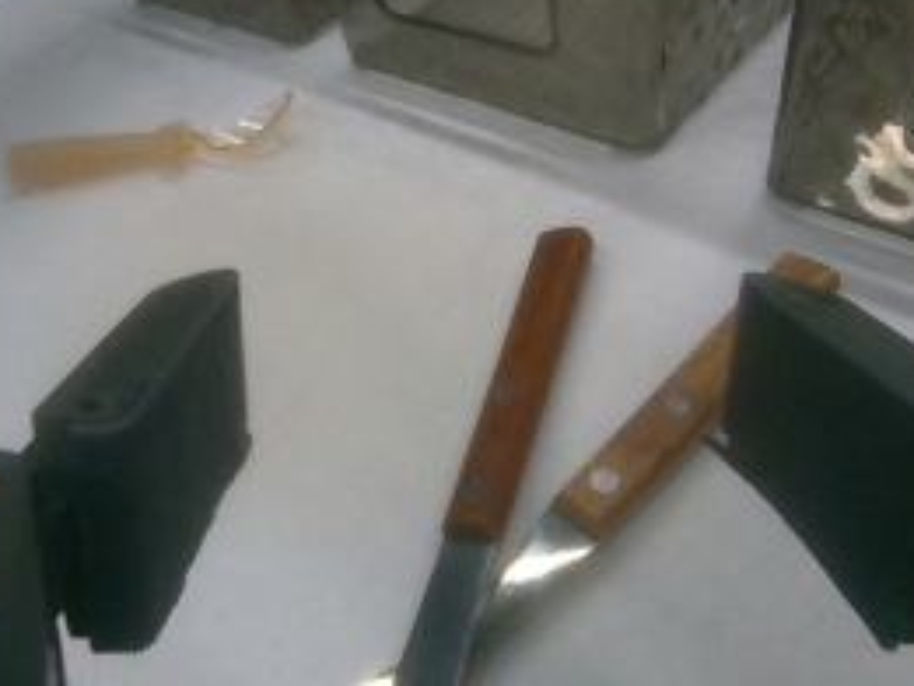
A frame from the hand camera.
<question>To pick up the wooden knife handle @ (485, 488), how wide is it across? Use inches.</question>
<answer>0.5 inches</answer>
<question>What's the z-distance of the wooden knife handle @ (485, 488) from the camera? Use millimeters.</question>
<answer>169 millimeters</answer>
